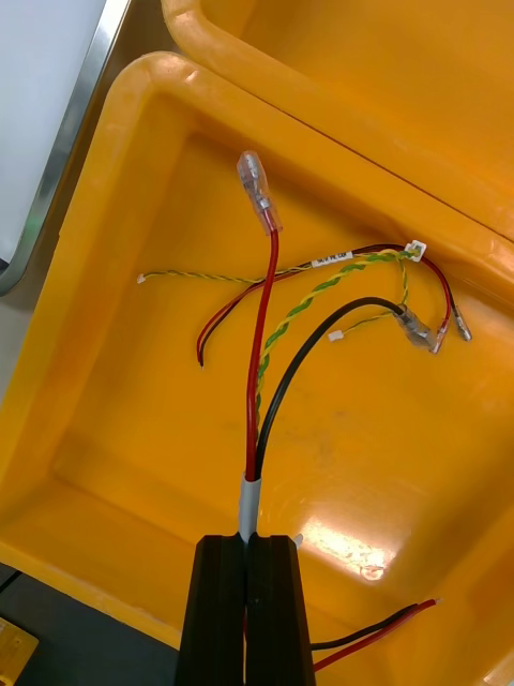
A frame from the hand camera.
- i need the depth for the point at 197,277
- 26.3 cm.
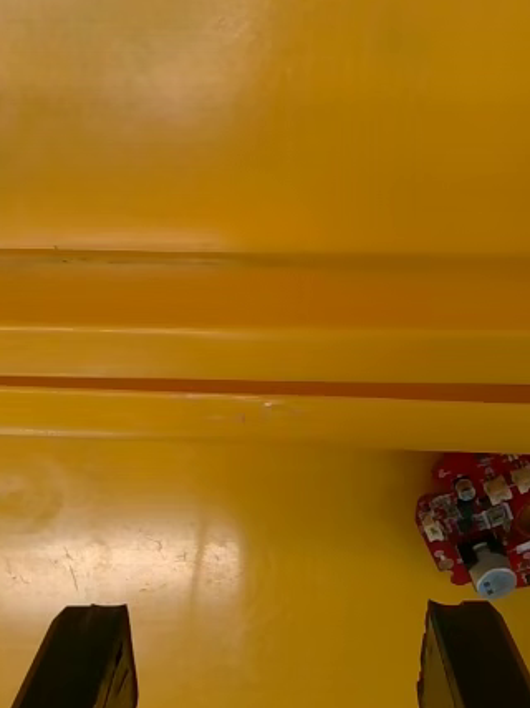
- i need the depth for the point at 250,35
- 20.1 cm.
